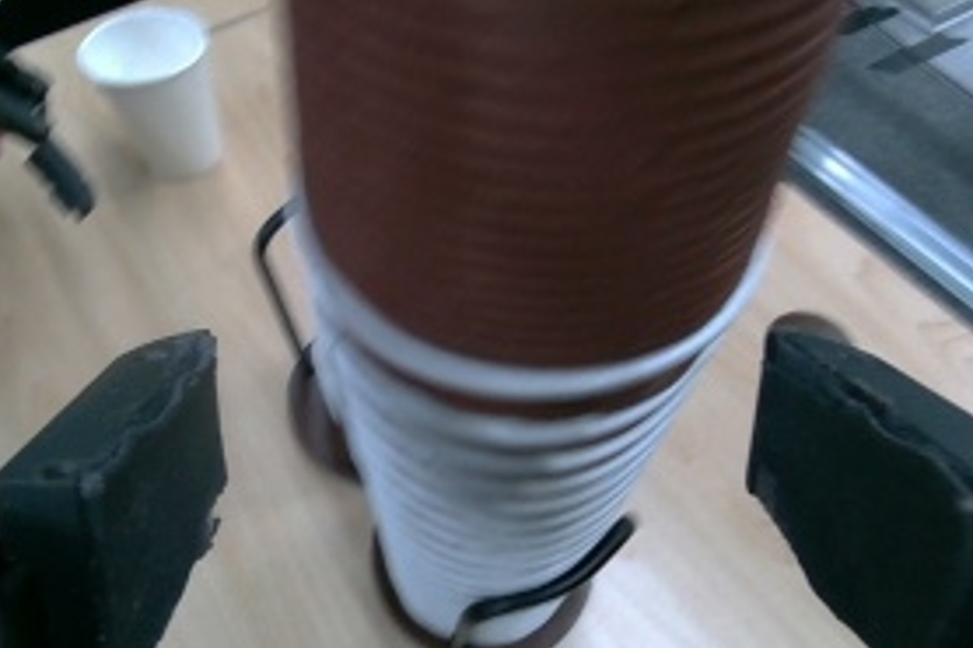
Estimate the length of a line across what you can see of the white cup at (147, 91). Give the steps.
Real size ≈ 10.6 cm
Opposite edges: (138, 8), (158, 175)
Size in the image = √((158 - 138)² + (175 - 8)²) = 168 px
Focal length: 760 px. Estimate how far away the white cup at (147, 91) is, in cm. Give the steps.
Distance = focal length · real size / size in the image = 760 · 10.6 / 168 = 48.0 cm
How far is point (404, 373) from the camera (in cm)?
13.7
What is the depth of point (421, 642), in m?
0.35
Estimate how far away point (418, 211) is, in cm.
10.8
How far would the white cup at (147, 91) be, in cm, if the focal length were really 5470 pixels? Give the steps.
Distance = focal length · real size / size in the image = 5470 · 10.6 / 168 = 345.1 cm
